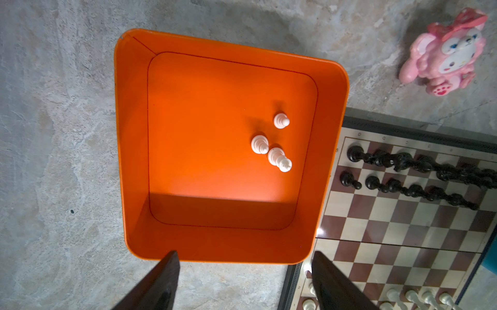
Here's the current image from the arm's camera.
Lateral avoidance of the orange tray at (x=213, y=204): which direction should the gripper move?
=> right
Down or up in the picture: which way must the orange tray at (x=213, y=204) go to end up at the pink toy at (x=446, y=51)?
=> up
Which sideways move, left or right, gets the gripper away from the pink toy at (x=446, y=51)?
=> left
